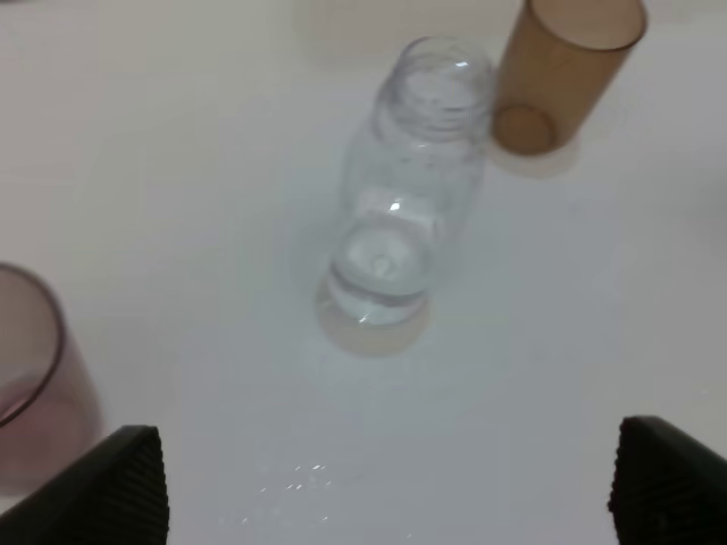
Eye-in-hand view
Q: Distance from camera to the spot at (75,208): does it exceed 60 cm? Return a boolean.
A: False
Q: delta depth the spot at (584,267) vs the spot at (140,408)? Tell me briefly.
A: Roughly 6.9 cm farther from the camera.
Q: I want to know how far the spot at (633,153) is from the camera. Tell me briefly.
A: About 41.8 cm.
Q: Find the distance between the spot at (250,218) and the camera. Tell me briefly.
A: 35.9 cm, roughly.
